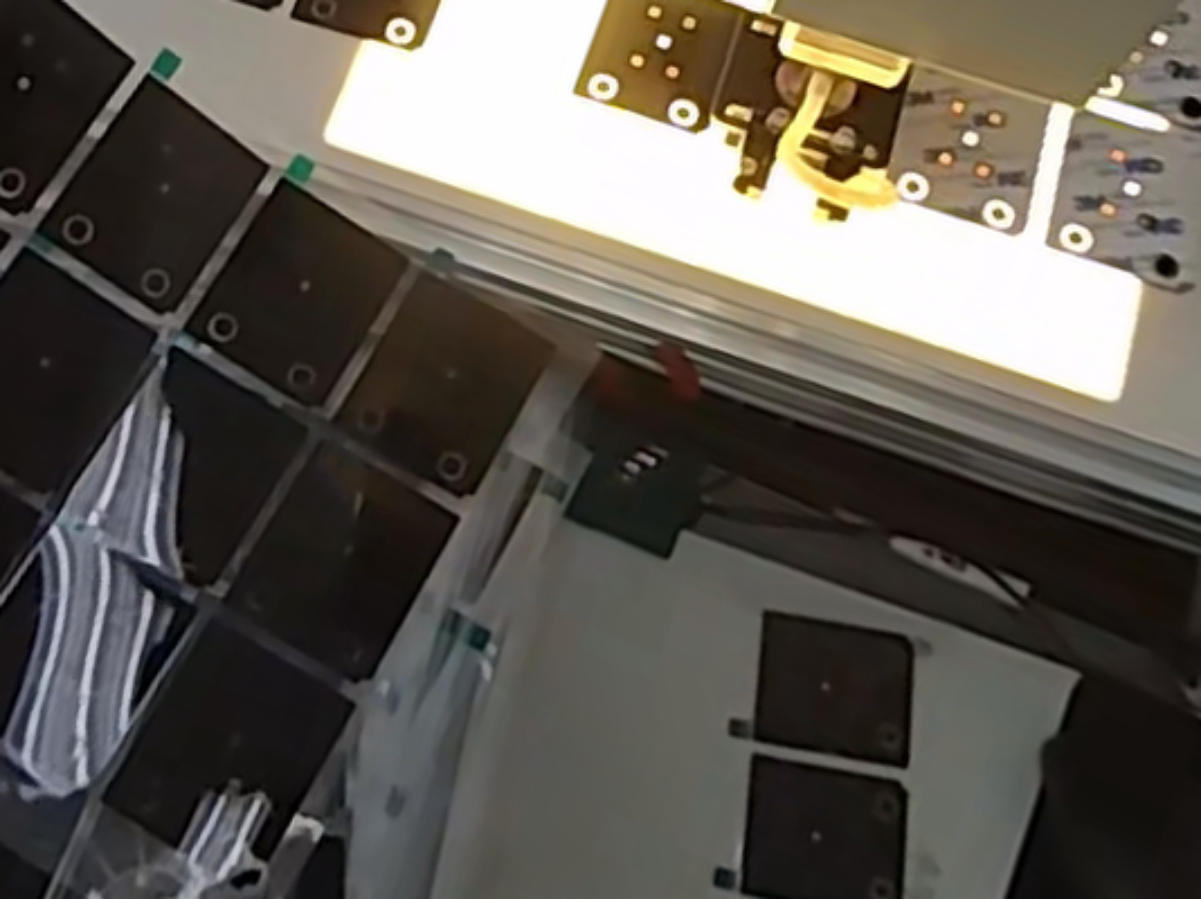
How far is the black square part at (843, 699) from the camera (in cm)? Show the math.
Edges: (756, 676), (912, 702)
Physical span: about 6.8 cm
Span in pixels = sqrt((912 - 756)^2 + (702 - 676)^2) = 158 px
Focal length: about 1400 px
Depth = focal length * physical span / span in pixels = 1400 * 6.8 / 158 = 60.3 cm
